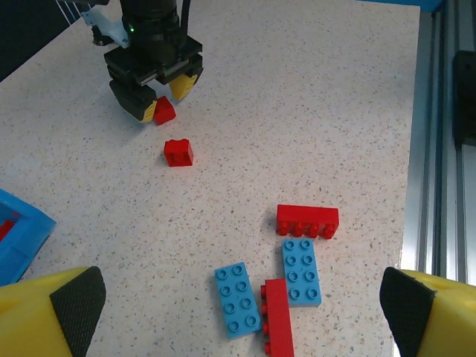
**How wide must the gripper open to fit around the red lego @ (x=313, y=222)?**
about 1.3 in

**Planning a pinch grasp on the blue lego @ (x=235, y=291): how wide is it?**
about 1.2 in

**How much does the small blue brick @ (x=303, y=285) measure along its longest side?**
about 2.5 in

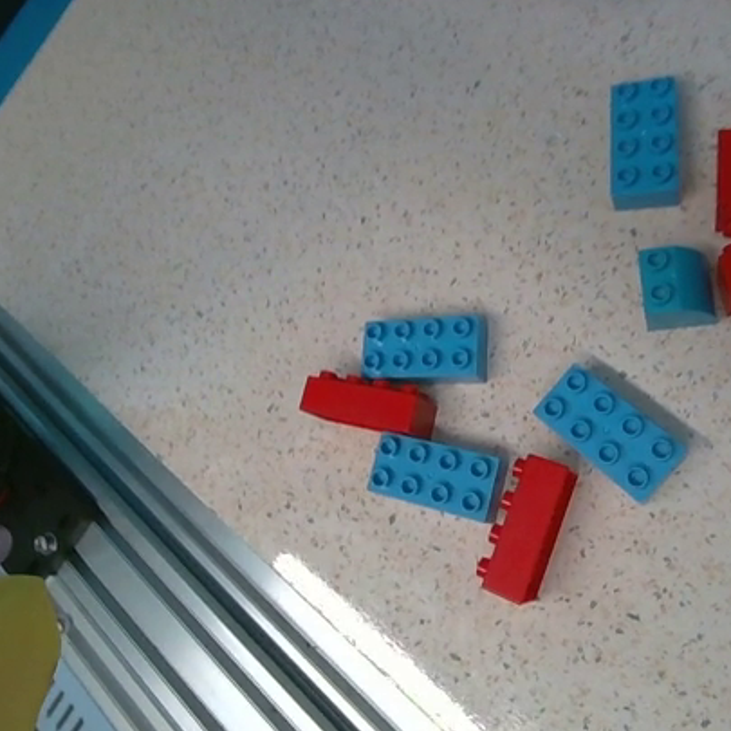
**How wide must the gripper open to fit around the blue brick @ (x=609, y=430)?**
about 1.2 in

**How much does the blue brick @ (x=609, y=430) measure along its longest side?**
about 2.4 in

